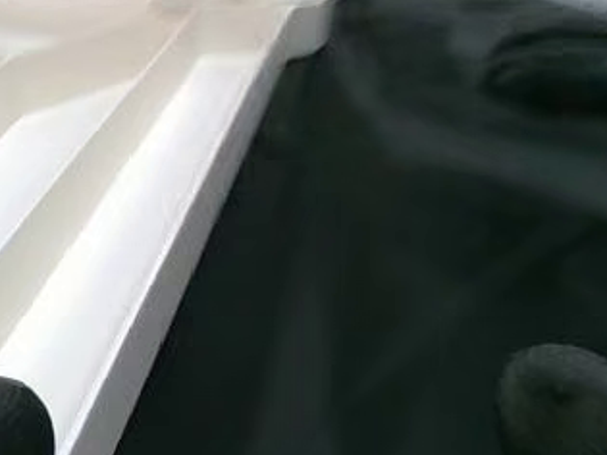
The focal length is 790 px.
<question>How far is the surface at (232, 355) from me, looking through this camera?
(1) 22.6 cm
(2) 13.5 cm</question>
<answer>1</answer>
<question>Depth to the surface at (301, 321), please.
(1) 15.7 cm
(2) 24.3 cm</question>
<answer>2</answer>
<question>Estimate how far from the lens the surface at (596, 361) is.
(1) 14.9 cm
(2) 9.2 cm
(3) 24.3 cm
(4) 5.6 cm</question>
<answer>2</answer>
<question>Tell me how far into the scene the surface at (2, 386) sits, measured from the camera.
(1) 15.0 cm
(2) 5.3 cm
(3) 25.2 cm
(4) 9.0 cm</question>
<answer>4</answer>
<question>So how far away from us is the surface at (530, 288) in this picture?
(1) 14.0 cm
(2) 3.7 cm
(3) 7.2 cm
(4) 27.4 cm</question>
<answer>4</answer>
<question>Check whether the distance from the camera to the surface at (307, 423) exceeds 35 cm.
(1) Yes
(2) No</question>
<answer>2</answer>
<question>What distance separates the surface at (490, 284) from the camera?
(1) 27.3 cm
(2) 13.0 cm
(3) 6.2 cm
(4) 3.0 cm</question>
<answer>1</answer>
